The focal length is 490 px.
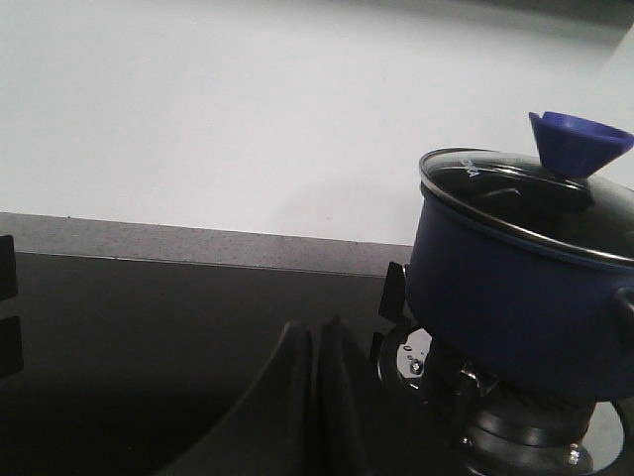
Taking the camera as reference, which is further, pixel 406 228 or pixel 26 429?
pixel 406 228

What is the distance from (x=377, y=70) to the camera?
51.7 cm

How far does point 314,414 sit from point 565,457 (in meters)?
0.26

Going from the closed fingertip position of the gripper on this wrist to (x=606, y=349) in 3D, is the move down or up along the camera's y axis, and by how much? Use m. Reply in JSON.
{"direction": "down", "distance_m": 0.032}

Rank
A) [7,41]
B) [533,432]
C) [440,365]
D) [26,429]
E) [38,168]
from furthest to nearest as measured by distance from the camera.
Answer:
[38,168], [7,41], [440,365], [533,432], [26,429]

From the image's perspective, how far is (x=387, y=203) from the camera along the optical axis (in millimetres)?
574

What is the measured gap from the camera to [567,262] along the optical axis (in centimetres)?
23.2

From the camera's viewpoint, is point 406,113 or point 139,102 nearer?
point 139,102

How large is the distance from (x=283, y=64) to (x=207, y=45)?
7.7 cm

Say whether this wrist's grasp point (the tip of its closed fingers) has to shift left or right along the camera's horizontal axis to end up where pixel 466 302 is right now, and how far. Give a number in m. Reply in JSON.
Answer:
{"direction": "right", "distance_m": 0.083}

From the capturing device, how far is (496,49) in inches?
20.70

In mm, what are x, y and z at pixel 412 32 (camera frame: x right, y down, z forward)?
(98, -192, 508)

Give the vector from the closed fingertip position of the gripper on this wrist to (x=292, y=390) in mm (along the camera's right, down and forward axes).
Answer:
(-4, -5, -35)

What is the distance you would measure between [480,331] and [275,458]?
0.23 metres

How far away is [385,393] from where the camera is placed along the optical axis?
0.08 meters

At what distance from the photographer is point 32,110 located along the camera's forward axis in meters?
0.49

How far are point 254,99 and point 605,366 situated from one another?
39.1 cm

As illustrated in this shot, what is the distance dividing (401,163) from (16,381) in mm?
413

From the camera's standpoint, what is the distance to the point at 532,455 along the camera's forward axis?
0.29 m

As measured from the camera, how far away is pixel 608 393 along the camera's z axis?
25.8 centimetres

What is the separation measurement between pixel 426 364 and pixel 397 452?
0.30 meters

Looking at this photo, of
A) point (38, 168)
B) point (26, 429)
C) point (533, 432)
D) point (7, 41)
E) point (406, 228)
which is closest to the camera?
point (26, 429)

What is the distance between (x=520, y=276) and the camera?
246 millimetres

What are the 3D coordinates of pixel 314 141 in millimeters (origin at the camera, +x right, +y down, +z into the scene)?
(-3, -85, 536)

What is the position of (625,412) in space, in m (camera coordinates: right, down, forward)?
(0.210, 0.132, 0.336)

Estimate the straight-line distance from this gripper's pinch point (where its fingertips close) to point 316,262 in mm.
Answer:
398

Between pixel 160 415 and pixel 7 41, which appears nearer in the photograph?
pixel 160 415
